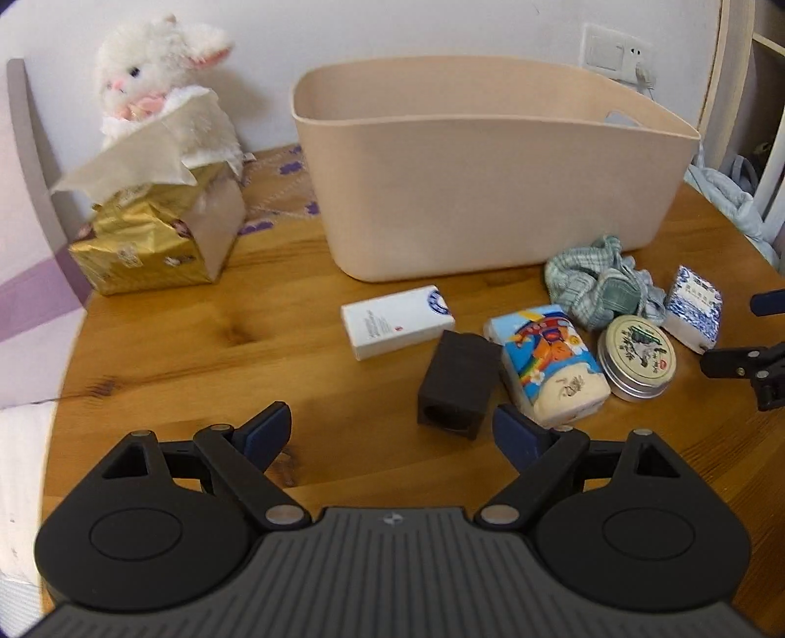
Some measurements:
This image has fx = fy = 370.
[request] Suppose a robot drags the white plush bunny a little to the left. Relative to the image, is that toward the centre or away from the centre?
[A] toward the centre
[B] away from the centre
[reply] B
[request] In a Cartesian frame with y pointing up over the image, would subtracting the y of the white plush bunny from the y of the black block @ column 461, row 377 give a negative or positive number?
[A] positive
[B] negative
[reply] B
[request] Sweeping upward from the bottom border of the picture, would the white plush bunny be reached before the black block @ column 461, row 377?
[A] yes
[B] no
[reply] B
[request] If the black block @ column 461, row 377 were nudged slightly to the right from the camera's view, would the black block @ column 461, row 377 and the white plush bunny end up further apart or closer together?
[A] closer together
[B] further apart
[reply] B
